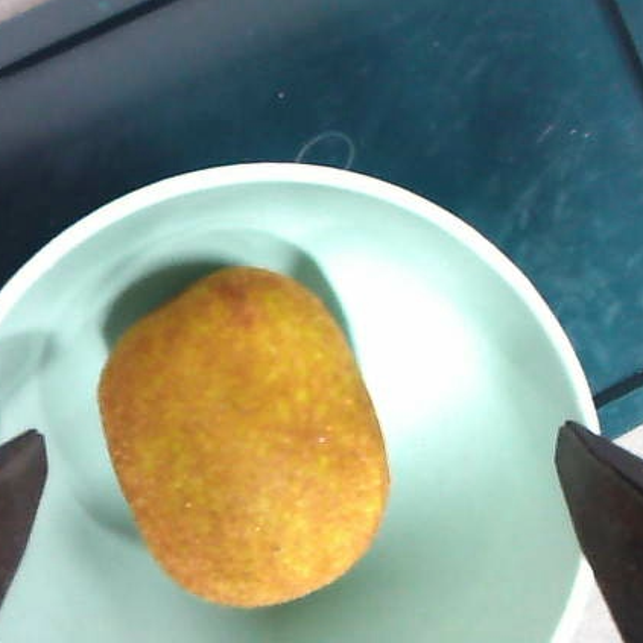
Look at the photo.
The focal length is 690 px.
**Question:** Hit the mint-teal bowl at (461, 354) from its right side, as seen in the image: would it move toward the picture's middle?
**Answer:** Yes.

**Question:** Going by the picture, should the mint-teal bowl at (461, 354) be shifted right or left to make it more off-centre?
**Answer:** Right.

